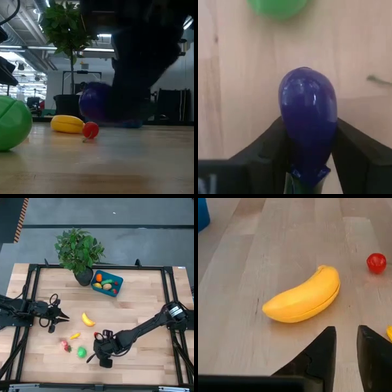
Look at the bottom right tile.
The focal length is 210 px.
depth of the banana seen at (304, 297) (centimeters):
20
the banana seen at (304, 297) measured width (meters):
0.03
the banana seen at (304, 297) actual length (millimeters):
82
